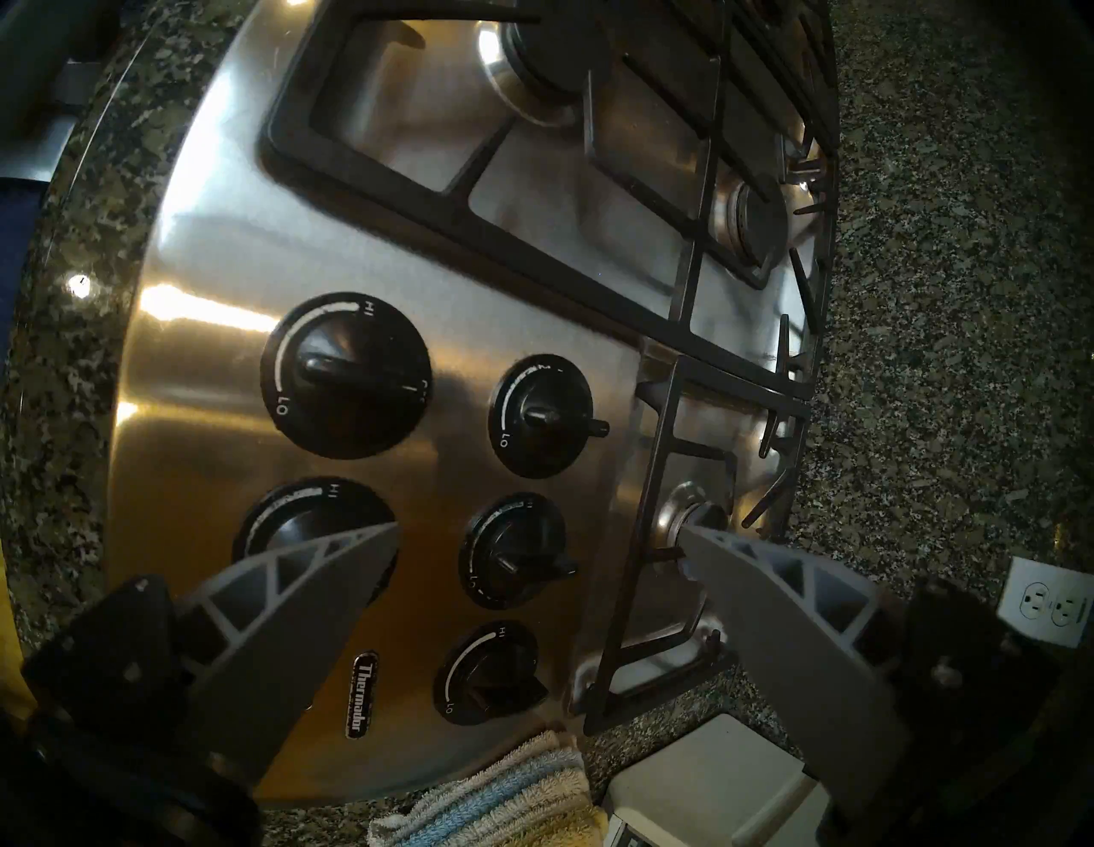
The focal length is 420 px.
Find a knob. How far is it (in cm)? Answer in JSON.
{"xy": [295, 516], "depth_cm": 15.5}
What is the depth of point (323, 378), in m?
0.140
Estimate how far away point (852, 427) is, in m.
0.420
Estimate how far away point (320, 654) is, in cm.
8.1
